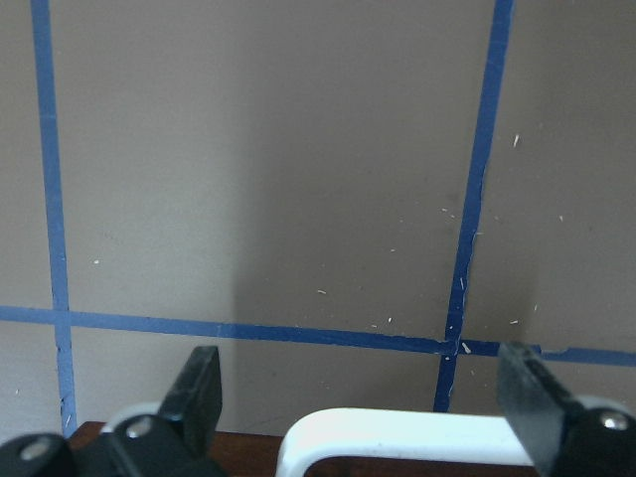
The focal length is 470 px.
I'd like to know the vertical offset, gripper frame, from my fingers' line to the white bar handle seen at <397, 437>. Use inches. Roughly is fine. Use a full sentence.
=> The up/down move of the end effector in its own frame that lines it up with the white bar handle seen at <397, 437> is 1 inch down.
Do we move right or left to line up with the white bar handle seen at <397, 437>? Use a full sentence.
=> With the gripper as reference, the white bar handle seen at <397, 437> sits to the right.
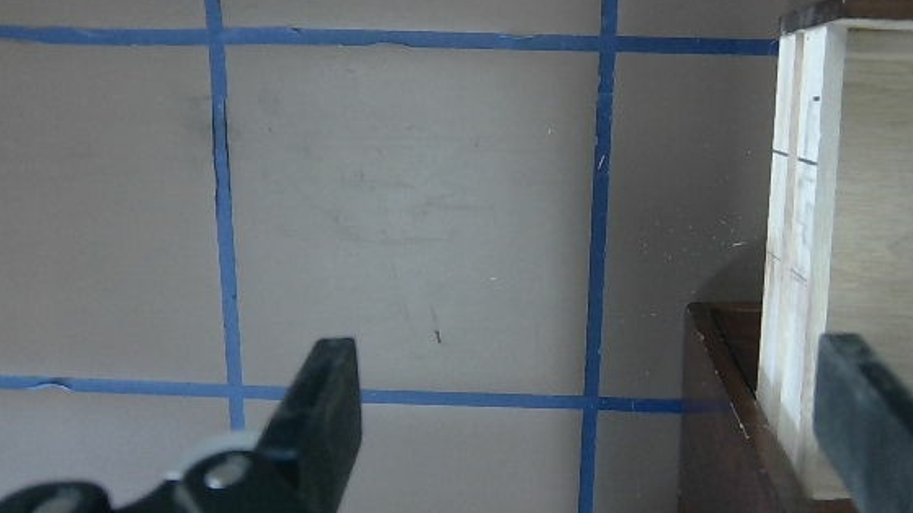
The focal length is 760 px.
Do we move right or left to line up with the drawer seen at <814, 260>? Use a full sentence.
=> With the gripper as reference, the drawer seen at <814, 260> sits to the right.
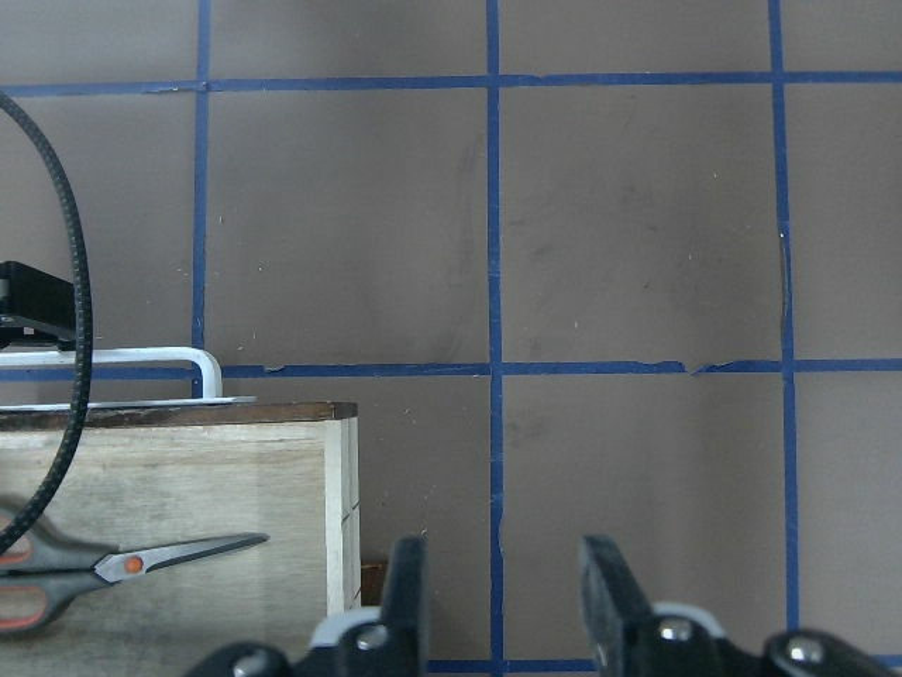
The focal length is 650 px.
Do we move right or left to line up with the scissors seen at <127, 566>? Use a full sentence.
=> With the gripper as reference, the scissors seen at <127, 566> sits to the left.
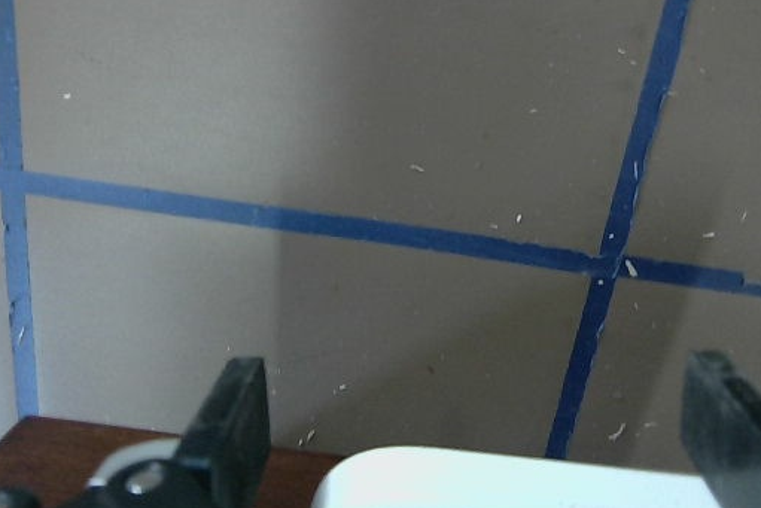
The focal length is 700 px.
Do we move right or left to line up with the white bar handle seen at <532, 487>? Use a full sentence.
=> With the gripper as reference, the white bar handle seen at <532, 487> sits to the right.
